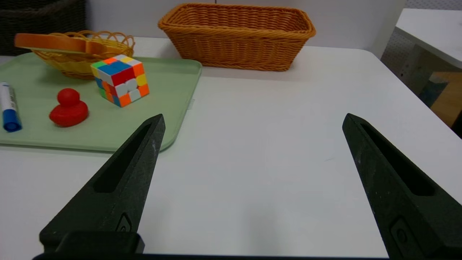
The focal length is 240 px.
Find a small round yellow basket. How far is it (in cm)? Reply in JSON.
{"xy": [73, 63], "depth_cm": 39.3}
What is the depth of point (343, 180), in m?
0.266
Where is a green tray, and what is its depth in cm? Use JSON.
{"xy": [37, 81], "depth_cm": 41.2}
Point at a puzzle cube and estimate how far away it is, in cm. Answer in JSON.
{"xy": [119, 70], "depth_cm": 33.4}
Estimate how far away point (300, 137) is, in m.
0.322
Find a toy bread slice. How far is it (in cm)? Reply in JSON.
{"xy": [45, 42], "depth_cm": 32.8}
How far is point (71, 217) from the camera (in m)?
0.063
